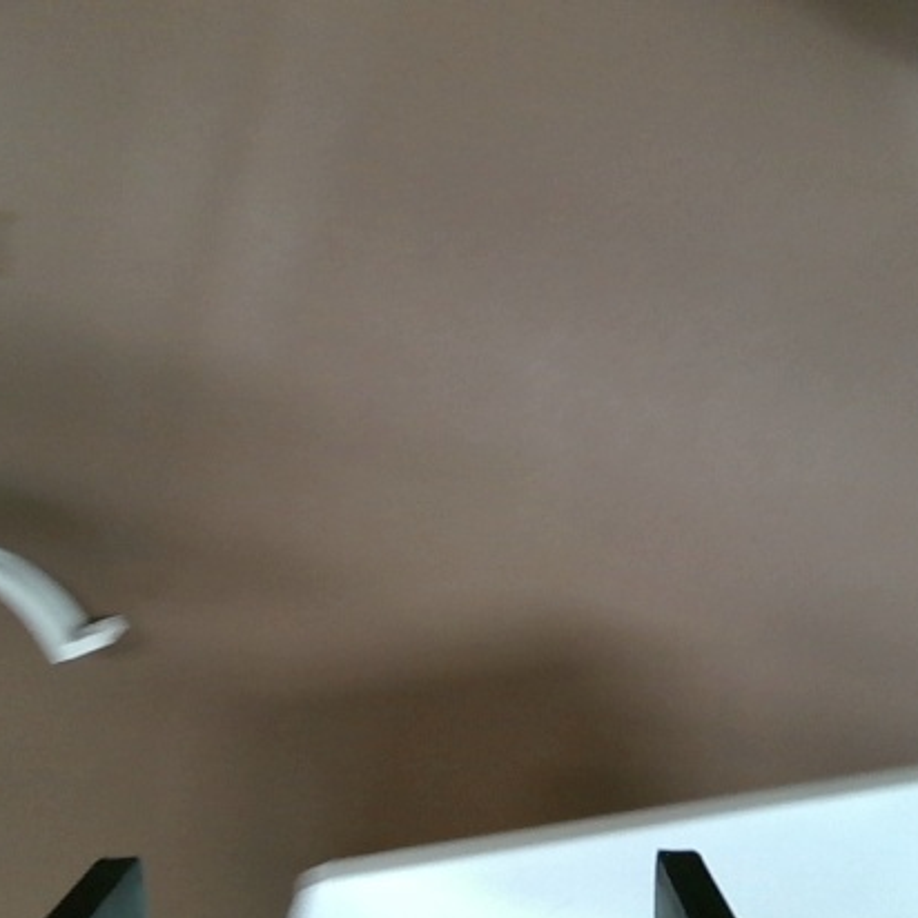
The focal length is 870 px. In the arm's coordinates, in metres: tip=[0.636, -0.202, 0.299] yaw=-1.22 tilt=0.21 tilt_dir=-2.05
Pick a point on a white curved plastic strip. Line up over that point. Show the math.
White curved plastic strip: pixel (30, 591)
Going straight down, the gripper lands at: (354, 525)
Gap right in the image ≈ -0.162 m
Gap up in the image ≈ -0.022 m
Image right, in the arm's axes = (cos(yaw), sin(yaw)) = (cos(-1.22), sin(-1.22)) = (0.344, -0.939)
Image up, in the arm's axes = (-sin(yaw), cos(yaw)) = (0.939, 0.344)
Move = gap right · image right + gap up · image up = -0.162 · (0.344, -0.939) + (-0.022) · (0.939, 0.344) = (-0.076, 0.145) m
Goal = tip + move = (0.636, -0.202) + (-0.076, 0.145) = (0.560, -0.057) m
Length of the move = √((-0.076)² + 0.145²) = 0.164 m
Lined up before moving (within 0.02 m)? 0.164 ≥ 0.02, so no
